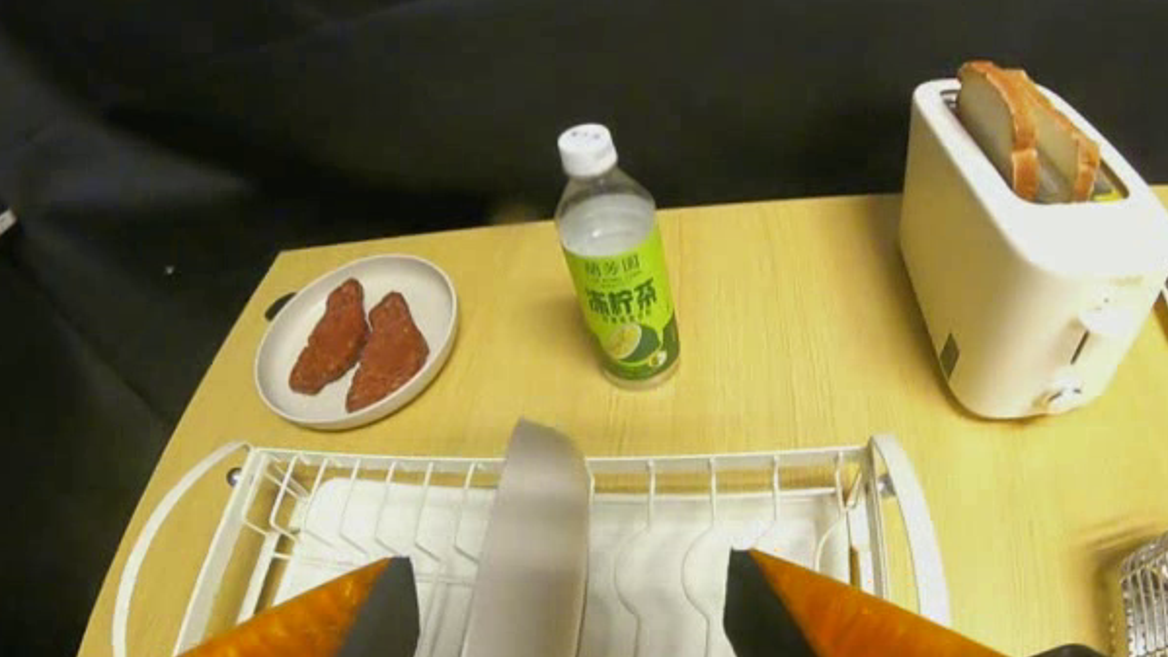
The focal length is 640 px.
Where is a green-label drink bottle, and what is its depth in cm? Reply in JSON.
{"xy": [603, 211], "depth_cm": 35.3}
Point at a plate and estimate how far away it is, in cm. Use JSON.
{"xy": [404, 273], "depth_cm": 59.8}
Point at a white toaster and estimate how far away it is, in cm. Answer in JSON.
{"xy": [1036, 273], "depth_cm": 26.4}
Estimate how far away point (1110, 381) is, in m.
0.344
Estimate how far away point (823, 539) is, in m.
0.329
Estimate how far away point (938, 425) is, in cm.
37.6
